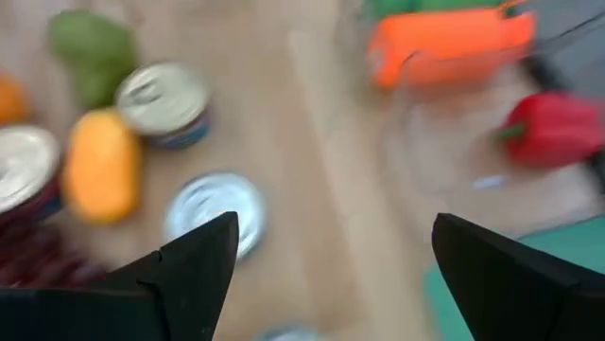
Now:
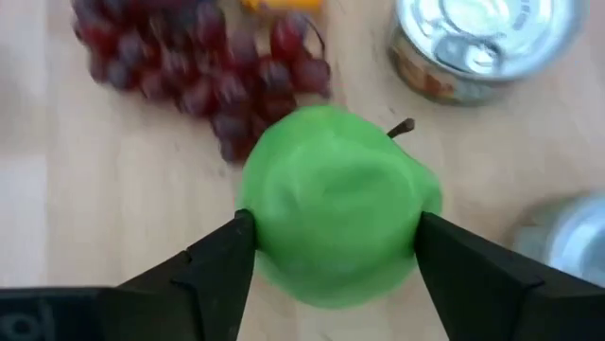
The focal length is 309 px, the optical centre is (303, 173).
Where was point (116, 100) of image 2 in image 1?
out of view
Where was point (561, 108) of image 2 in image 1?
[276, 270]
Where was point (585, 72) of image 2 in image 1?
[291, 247]
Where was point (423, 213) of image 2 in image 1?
on the gripper
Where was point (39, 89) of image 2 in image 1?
out of view
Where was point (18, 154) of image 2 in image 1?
out of view
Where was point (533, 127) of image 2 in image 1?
[259, 284]
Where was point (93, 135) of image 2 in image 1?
out of view
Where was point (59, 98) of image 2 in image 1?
out of view
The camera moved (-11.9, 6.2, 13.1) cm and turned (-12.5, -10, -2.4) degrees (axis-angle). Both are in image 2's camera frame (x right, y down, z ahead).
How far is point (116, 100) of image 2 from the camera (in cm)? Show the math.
In image 1: out of view, so can't triangulate
Depth ≈ 19.0 cm
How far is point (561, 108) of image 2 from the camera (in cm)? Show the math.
In image 1: (276, 270)
Lens distortion: small
With the camera's turn undone = (276, 270) rotated by (12.5, 10, 2.4) degrees = (328, 199)
Parallax in x = 328 - 561 = -233 px
Pixels from centre = 328 - 303 = 25 px
Depth = (focal length * move right - pixels from centre * move ahead) / parallax = (309 * (-11.9) - 25 * 13.1) / (-233) = (-3677.1 - 327.5) / (-233) = -4004.6 / (-233) = 17.2 cm
